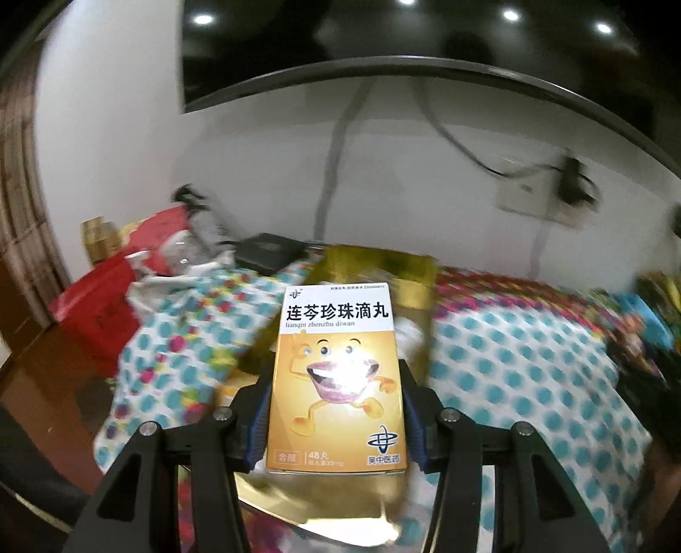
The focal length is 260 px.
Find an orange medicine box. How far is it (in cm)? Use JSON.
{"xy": [336, 419], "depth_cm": 8.9}
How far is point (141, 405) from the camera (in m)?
0.211
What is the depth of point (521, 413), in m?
0.188
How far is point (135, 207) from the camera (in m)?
0.591
